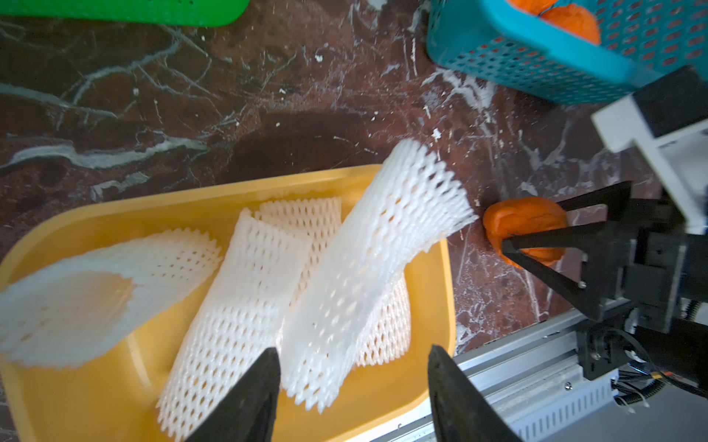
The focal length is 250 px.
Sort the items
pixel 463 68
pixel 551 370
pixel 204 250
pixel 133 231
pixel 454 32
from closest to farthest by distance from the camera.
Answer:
pixel 133 231, pixel 204 250, pixel 454 32, pixel 463 68, pixel 551 370

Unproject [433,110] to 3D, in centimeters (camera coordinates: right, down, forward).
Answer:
(8.0, -10.1, 24.4)

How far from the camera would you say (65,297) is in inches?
3.69

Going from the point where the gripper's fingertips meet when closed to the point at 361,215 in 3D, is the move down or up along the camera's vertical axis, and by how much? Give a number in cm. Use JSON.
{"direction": "up", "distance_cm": 5.3}

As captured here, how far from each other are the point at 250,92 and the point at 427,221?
0.168 meters

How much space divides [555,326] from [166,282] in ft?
1.306

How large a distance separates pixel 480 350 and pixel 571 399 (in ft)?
0.531

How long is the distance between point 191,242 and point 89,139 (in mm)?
106

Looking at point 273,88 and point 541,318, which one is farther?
point 541,318

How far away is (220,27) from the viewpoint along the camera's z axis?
189 mm

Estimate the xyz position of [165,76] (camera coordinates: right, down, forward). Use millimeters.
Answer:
(-136, -98, 181)

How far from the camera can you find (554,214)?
218mm

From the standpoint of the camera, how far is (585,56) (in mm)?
155

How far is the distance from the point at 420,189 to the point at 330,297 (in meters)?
0.070

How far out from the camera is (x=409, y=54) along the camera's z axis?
0.234 meters

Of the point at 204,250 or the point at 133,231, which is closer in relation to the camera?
the point at 133,231

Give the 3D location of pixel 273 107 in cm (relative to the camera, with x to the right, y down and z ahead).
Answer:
(-6.4, -8.6, 20.3)

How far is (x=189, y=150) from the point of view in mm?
187

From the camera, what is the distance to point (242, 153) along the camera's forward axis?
0.198m

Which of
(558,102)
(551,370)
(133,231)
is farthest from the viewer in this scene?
(551,370)

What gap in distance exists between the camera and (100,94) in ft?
0.560

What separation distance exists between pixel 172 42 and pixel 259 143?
87mm

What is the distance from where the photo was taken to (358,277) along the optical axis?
0.128 meters

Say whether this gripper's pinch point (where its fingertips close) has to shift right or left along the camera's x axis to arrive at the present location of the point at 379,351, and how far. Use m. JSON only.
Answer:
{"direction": "right", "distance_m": 0.020}

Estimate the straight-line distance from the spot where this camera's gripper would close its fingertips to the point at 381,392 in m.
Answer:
0.112

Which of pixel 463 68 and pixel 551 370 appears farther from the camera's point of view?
pixel 551 370

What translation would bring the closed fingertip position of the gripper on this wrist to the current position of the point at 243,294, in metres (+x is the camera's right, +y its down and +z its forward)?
(-0.065, -0.008, 0.053)
